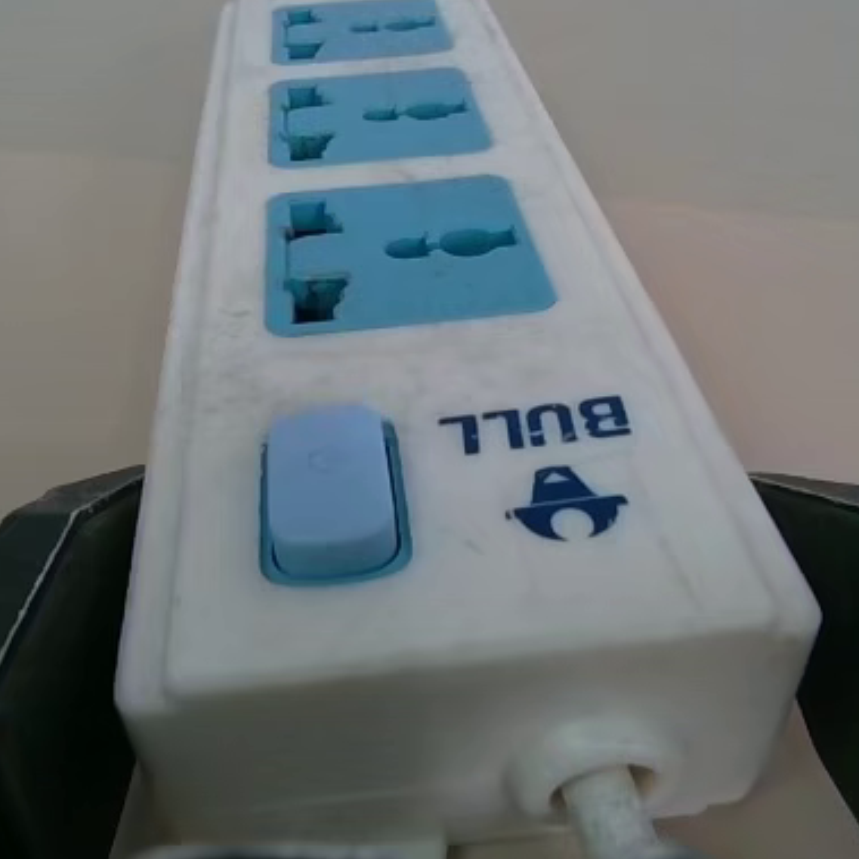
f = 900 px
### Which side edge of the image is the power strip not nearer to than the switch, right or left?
Left.

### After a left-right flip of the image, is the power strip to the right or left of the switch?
Left.

